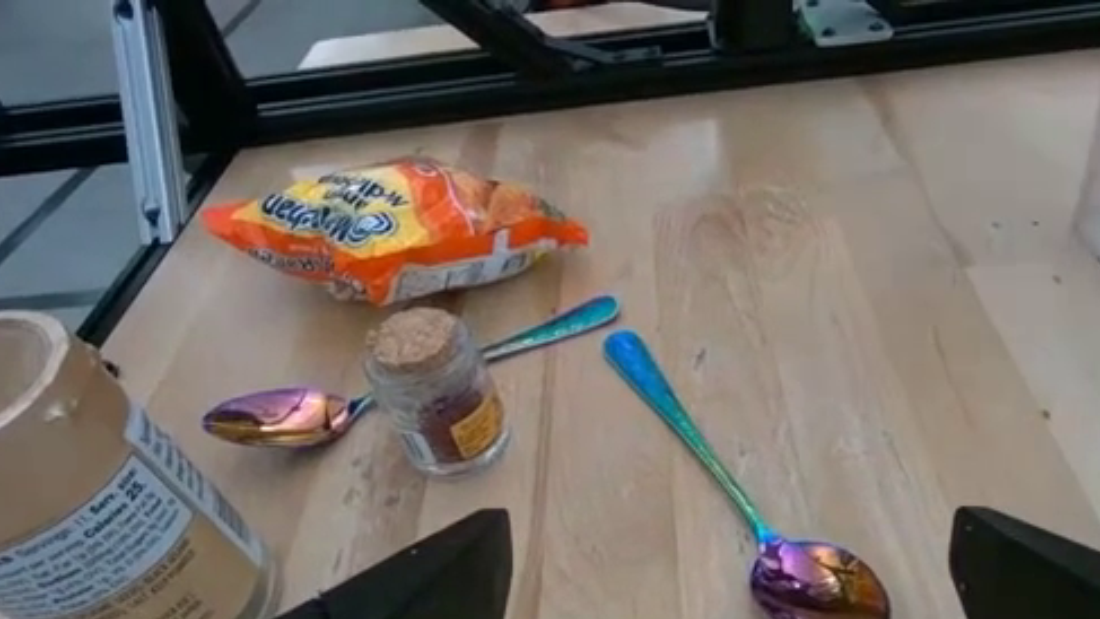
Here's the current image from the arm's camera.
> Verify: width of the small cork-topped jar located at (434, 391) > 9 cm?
no
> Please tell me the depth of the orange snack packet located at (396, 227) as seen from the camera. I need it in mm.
304 mm
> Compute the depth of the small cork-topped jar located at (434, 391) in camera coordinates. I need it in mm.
250 mm
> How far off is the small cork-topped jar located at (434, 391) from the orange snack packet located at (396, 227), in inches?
4 in
